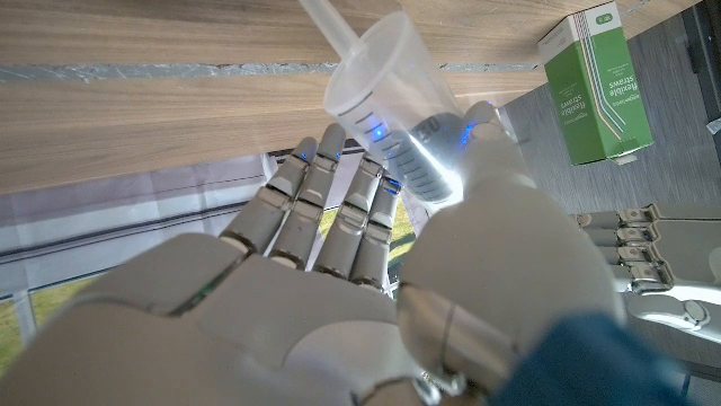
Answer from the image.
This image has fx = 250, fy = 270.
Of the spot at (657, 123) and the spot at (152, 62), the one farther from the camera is the spot at (657, 123).
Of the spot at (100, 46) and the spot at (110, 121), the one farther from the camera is the spot at (110, 121).
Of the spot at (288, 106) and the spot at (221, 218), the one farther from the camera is the spot at (221, 218).
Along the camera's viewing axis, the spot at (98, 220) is 37 cm out.
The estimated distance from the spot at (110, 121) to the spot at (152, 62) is 10 cm.
